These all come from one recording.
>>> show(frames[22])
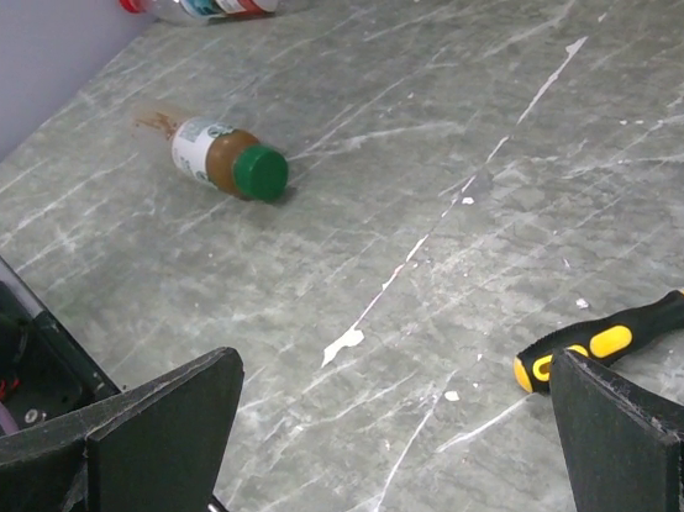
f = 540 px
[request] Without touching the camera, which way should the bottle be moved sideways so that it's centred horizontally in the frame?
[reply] right
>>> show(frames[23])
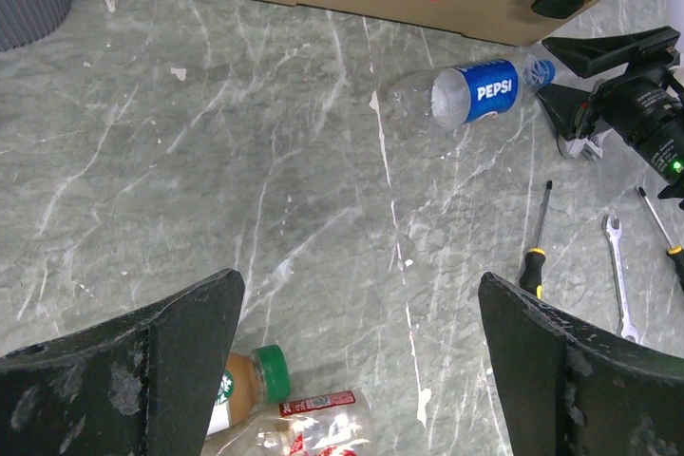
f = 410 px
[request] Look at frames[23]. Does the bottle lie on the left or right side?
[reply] right
